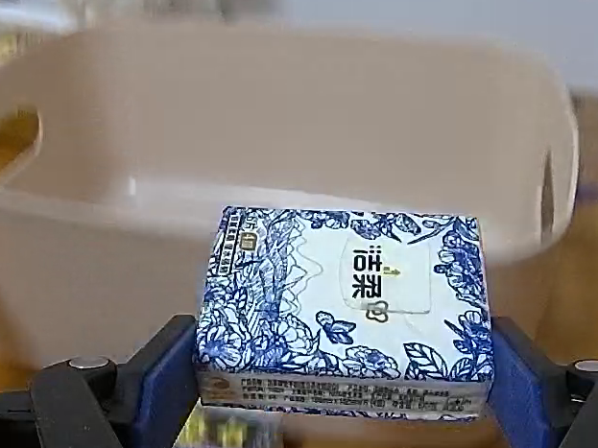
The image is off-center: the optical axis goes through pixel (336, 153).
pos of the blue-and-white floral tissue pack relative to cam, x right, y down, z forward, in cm -0.3, 2.6, 13.3
